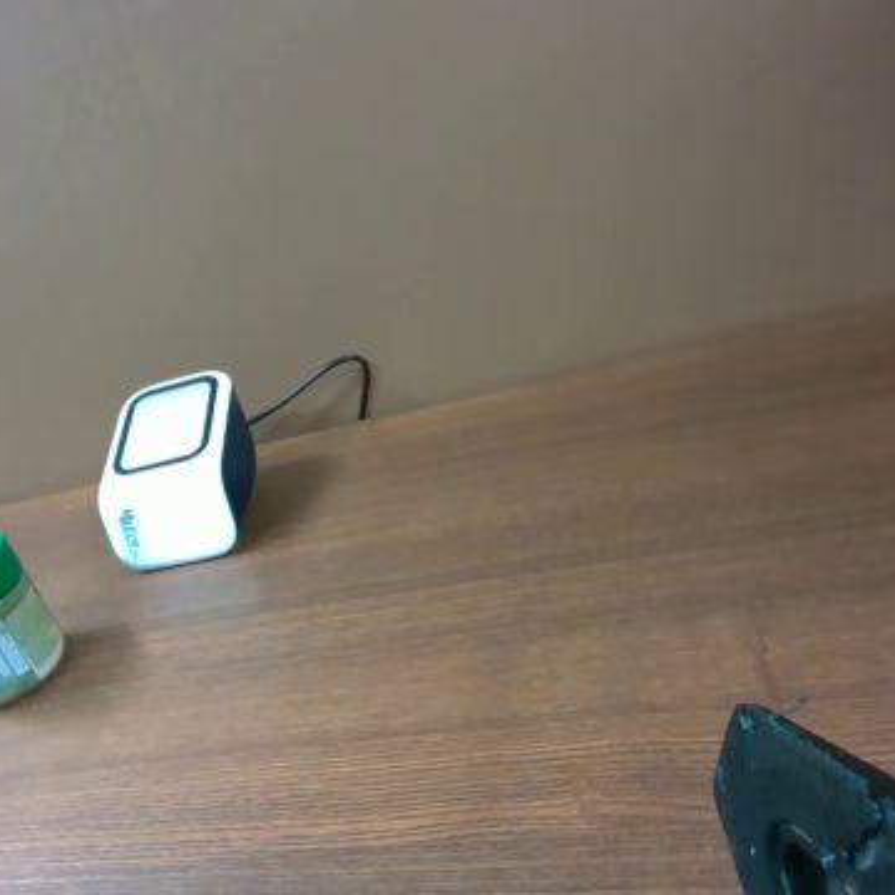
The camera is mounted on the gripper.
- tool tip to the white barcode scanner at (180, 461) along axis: 40 cm
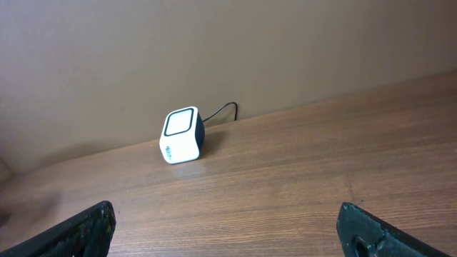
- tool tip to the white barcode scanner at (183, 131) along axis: 40 cm
